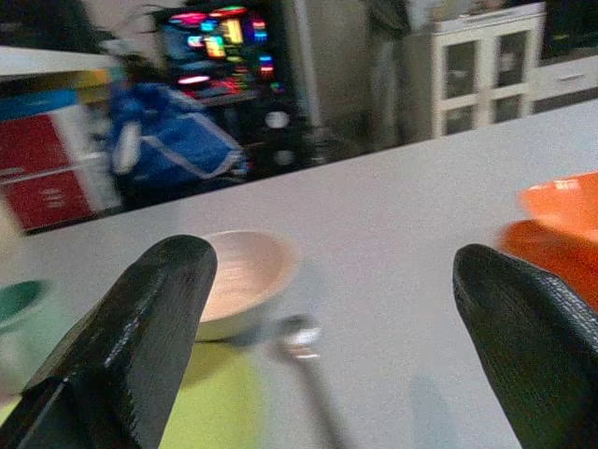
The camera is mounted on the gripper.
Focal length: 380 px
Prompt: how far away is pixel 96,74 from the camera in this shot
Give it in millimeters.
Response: 841 millimeters

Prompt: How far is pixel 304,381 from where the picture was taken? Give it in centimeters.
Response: 31.4 centimeters

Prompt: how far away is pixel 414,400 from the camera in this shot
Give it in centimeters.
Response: 28.5 centimeters

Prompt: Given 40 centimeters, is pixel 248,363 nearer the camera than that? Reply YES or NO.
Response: YES

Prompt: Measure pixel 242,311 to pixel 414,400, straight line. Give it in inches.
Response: 5.9 inches

